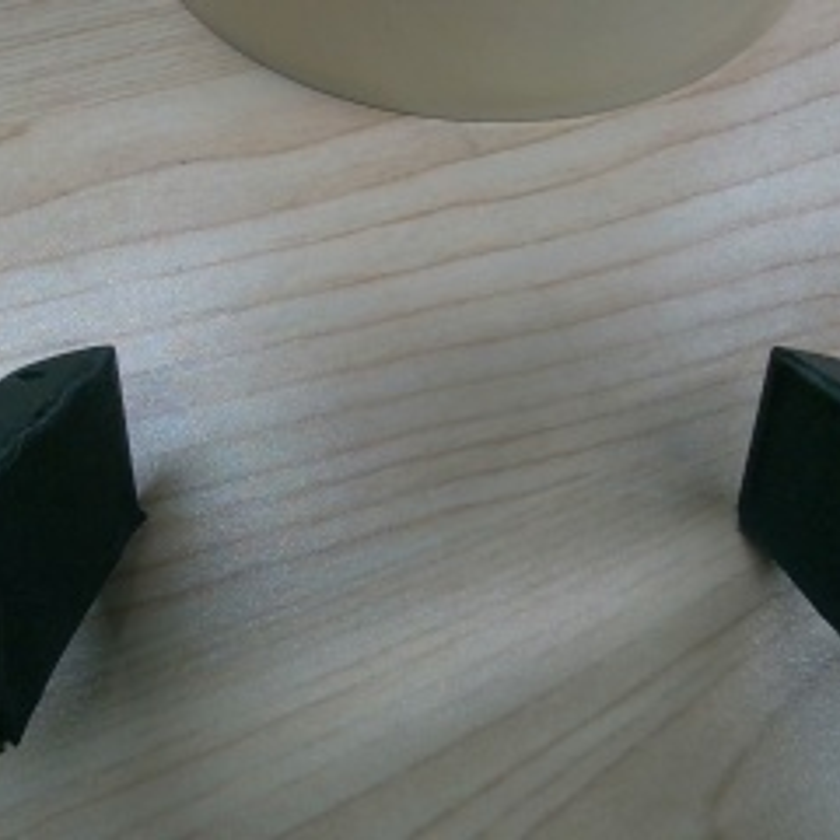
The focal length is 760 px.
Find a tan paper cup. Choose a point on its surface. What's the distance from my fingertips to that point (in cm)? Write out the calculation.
Where the fingertips would meet: at (429, 387), depth ~ 10.8 cm
Tan paper cup: at (470, 61), depth ~ 11.8 cm
Forward = object depth - fingertip depth = 11.8 - 10.8 = 1.0 cm
Right of the fingertips ~ 0.7 cm
Down from the fingertips ~ -5.1 cm
Straight-line distance = sqrt(forward**2 + right**2 + down**2) = sqrt(1.0**2 + 0.7**2 + (-5.1)**2) = 5.2 cm
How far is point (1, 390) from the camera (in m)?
0.079
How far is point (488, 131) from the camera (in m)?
0.127
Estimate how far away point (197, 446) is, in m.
0.103
